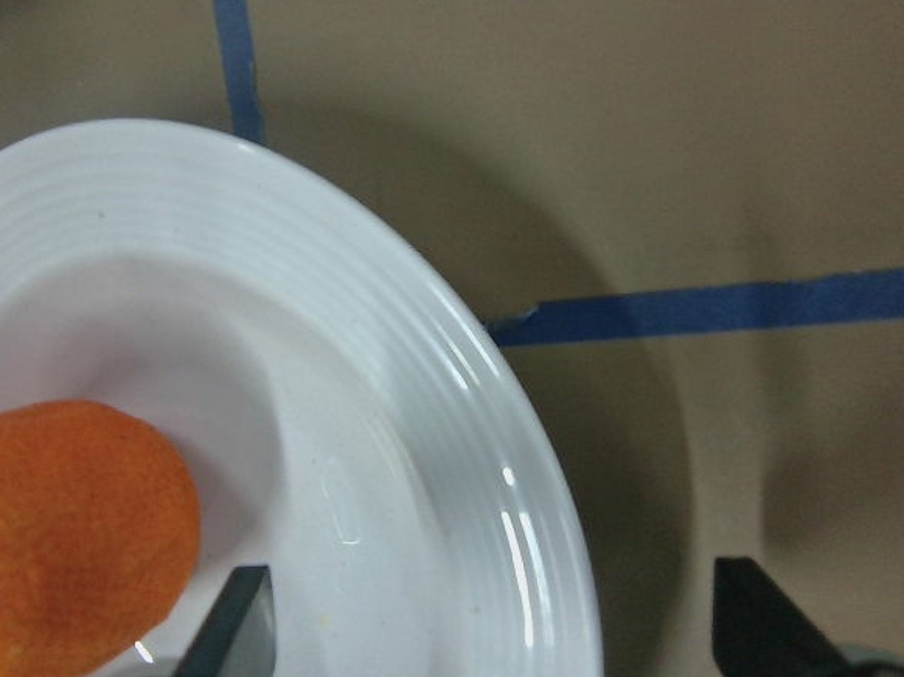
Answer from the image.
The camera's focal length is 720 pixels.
The white round plate at (154, 269) lies ahead of the gripper tips, along the gripper axis, by 2.3 cm.
For alignment with the orange at (67, 514), the direction of travel is left.
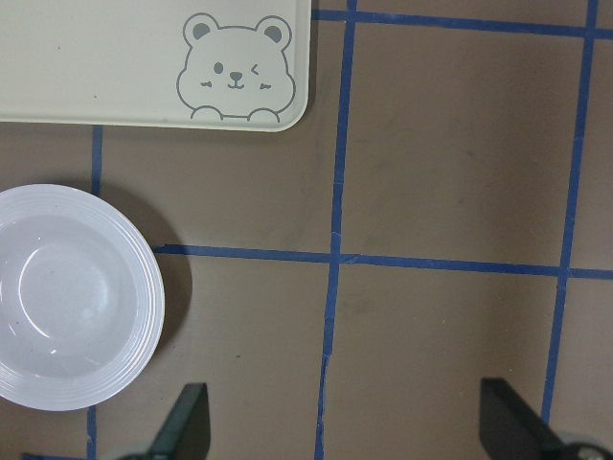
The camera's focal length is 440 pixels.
The white round plate at (81, 287) lies ahead of the gripper tips, along the gripper axis, by 29.0 cm.
For alignment with the white round plate at (81, 287), the direction of travel is left.
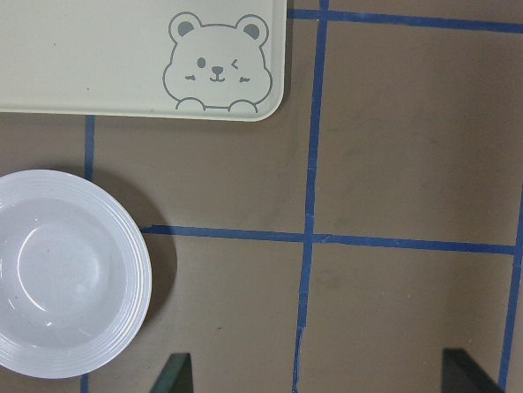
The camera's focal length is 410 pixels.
The white round plate at (75, 265) lies ahead of the gripper tips, along the gripper axis, by 29.0 cm.
For alignment with the white round plate at (75, 265), the direction of travel is left.
